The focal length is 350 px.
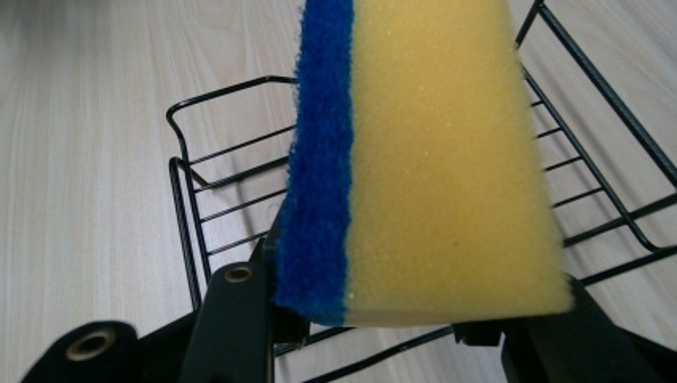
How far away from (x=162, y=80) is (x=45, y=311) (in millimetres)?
170

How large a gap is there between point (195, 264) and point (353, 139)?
170 millimetres

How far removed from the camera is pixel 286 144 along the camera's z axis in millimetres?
227

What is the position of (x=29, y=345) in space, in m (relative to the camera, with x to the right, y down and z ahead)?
(-0.176, 0.088, 0.198)

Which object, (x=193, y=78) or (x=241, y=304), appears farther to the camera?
(x=193, y=78)

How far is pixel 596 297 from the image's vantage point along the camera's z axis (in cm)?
17.5

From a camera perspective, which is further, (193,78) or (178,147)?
(193,78)

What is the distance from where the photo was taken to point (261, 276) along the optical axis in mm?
76

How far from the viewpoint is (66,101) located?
263 millimetres

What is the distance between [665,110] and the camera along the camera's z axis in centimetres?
20.7

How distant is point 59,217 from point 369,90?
249mm

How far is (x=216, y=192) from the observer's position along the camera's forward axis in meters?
0.220

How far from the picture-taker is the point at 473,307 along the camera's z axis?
0.060 meters

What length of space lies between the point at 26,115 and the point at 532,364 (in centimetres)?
34.9

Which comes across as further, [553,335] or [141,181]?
[141,181]

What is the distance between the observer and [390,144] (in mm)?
66

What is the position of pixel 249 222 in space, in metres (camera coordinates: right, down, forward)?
(-0.053, 0.019, 0.210)

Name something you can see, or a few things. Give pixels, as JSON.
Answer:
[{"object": "black wire rack", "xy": [208, 198]}]
